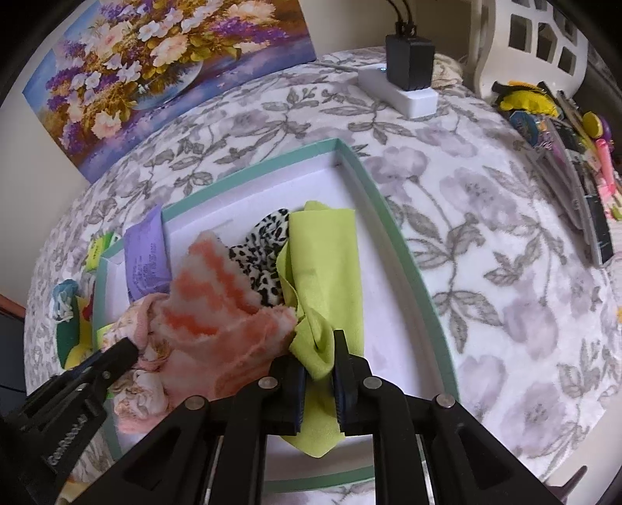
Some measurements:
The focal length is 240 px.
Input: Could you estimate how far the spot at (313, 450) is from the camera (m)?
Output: 0.099 meters
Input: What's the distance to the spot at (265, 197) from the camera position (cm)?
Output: 20.2 centimeters
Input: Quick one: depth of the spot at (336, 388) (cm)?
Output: 8.2 centimeters
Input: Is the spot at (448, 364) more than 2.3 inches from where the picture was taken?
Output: yep
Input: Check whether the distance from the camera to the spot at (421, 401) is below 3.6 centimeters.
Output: nope
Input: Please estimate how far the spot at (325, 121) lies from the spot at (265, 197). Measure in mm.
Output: 126 millimeters
